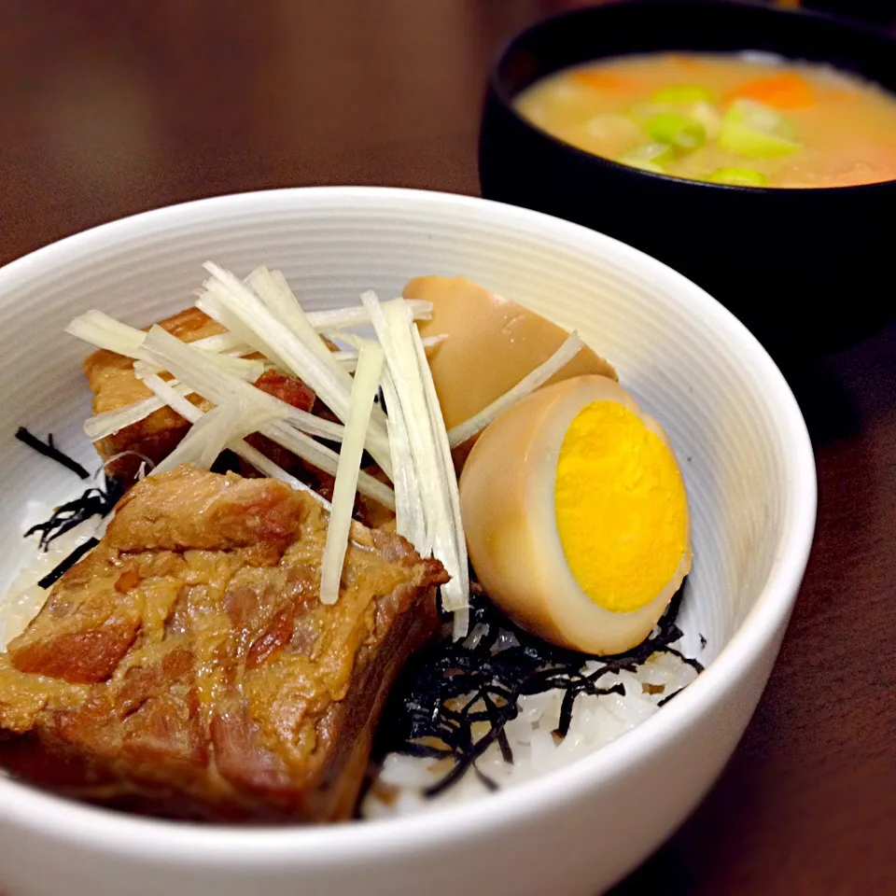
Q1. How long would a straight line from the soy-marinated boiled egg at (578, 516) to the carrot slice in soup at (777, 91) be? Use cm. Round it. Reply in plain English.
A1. distance from the soy-marinated boiled egg at (578, 516) to the carrot slice in soup at (777, 91) is roughly 16cm

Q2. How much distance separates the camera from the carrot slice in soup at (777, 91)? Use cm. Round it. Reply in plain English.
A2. Seen from the camera, the carrot slice in soup at (777, 91) lies at a depth of 36cm.

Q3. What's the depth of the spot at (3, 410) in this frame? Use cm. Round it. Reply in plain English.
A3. The spot at (3, 410) has a depth from the camera of 28cm.

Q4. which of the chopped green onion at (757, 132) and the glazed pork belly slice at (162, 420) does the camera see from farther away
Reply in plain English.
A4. Of the two, the chopped green onion at (757, 132) and the glazed pork belly slice at (162, 420), the farther is the chopped green onion.

